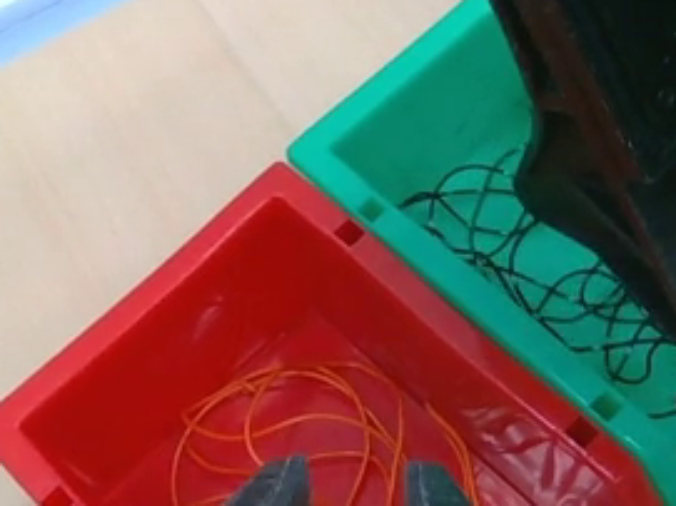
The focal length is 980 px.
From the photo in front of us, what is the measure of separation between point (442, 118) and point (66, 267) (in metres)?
0.154

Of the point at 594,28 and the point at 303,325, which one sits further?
the point at 303,325

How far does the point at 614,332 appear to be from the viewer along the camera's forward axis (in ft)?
1.116

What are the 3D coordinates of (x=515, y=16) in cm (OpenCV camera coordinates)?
(2.8, -3.8, 16.0)

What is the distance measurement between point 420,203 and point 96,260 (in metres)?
0.126

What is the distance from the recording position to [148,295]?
0.286 m

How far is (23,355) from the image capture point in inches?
14.38

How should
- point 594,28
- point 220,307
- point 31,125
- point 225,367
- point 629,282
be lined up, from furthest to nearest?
point 31,125
point 225,367
point 220,307
point 629,282
point 594,28

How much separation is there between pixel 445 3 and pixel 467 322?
0.196 metres

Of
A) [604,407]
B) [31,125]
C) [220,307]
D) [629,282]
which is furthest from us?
[31,125]

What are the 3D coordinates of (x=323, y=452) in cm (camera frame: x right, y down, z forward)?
(-0.5, 6.9, 33.2)

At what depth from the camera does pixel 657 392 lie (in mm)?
328

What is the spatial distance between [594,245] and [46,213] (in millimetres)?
241

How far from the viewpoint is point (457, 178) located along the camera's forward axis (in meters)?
0.374

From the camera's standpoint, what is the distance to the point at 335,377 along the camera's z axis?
0.341m

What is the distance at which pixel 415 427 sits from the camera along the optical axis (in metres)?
0.331

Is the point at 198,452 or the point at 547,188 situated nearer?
the point at 547,188

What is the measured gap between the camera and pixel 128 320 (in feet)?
0.926

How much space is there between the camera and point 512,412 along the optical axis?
0.874 feet

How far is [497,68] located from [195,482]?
17.9 cm

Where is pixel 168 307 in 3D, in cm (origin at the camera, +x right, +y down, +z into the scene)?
(-4.9, 1.7, 28.9)

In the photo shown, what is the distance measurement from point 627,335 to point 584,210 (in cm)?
13.2
